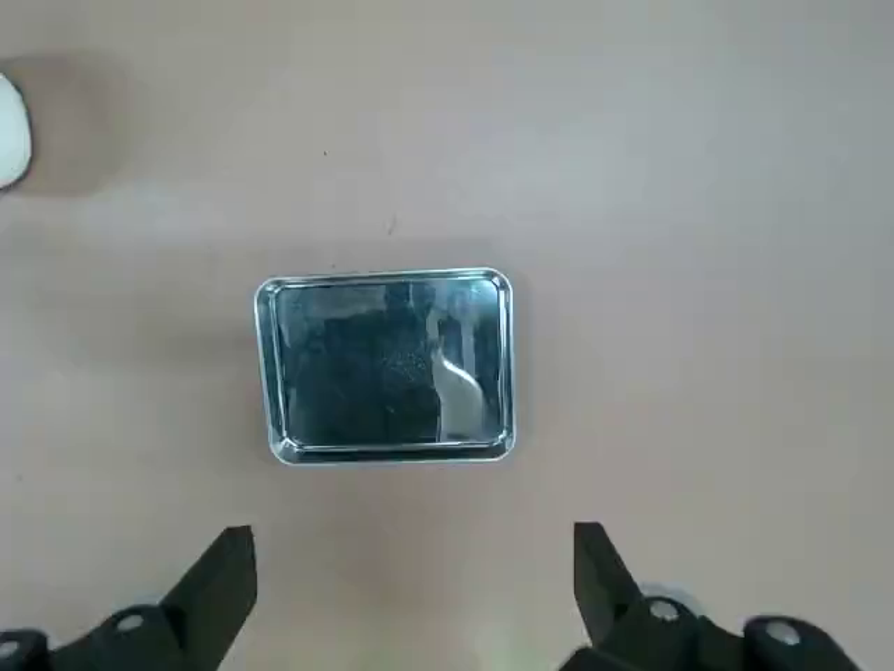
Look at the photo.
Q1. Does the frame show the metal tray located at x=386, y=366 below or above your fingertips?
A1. above

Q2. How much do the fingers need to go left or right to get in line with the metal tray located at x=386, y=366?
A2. 2.4 in to the left

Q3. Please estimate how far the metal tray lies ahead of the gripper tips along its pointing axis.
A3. 16.6 in

